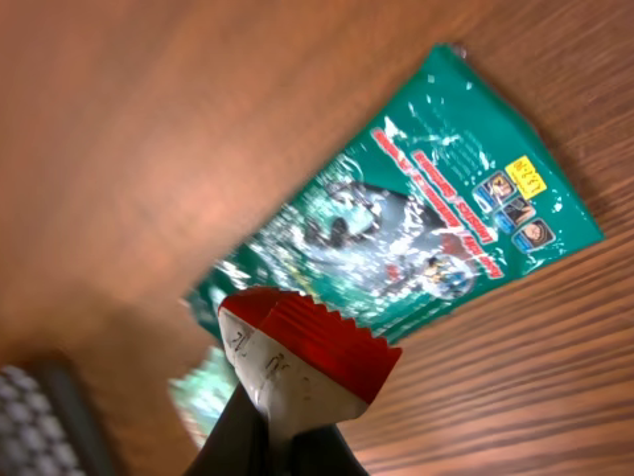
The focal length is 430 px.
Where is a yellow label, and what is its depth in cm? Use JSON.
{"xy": [523, 173], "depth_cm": 23.5}
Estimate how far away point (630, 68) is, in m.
0.217
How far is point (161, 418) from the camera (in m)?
0.470
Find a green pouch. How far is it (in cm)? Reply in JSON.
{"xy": [441, 209], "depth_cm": 26.2}
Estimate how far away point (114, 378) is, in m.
0.496
